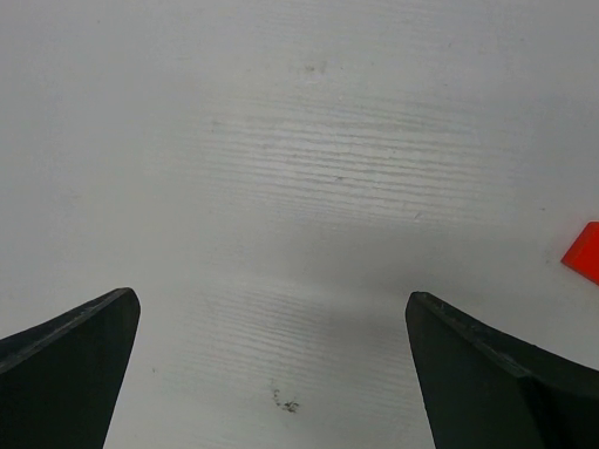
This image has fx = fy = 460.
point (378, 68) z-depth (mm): 242
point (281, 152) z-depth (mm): 251
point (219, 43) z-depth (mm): 255
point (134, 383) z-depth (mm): 268
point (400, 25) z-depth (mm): 240
